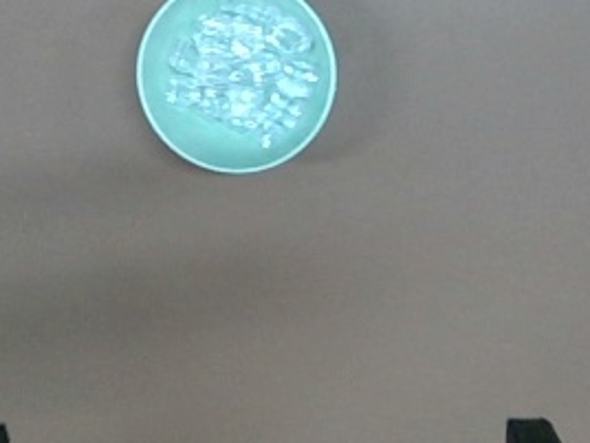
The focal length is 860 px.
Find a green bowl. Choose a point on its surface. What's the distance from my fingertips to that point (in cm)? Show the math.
Where the fingertips would meet: at (259, 437), depth ≈ 16.4 cm
Green bowl: at (201, 139), depth ≈ 60.5 cm
Forward = object depth - fingertip depth = 60.5 - 16.4 = 44.1 cm
Right of the fingertips ≈ -7.0 cm
Down from the fingertips ≈ -5.1 cm
Total distance = √(forward² + right² + down²) = √(44.1² + (-7.0)² + (-5.1)²) = 44.9 cm
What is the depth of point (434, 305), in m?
0.653
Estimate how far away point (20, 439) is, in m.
0.668
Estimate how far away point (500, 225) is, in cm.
64.4
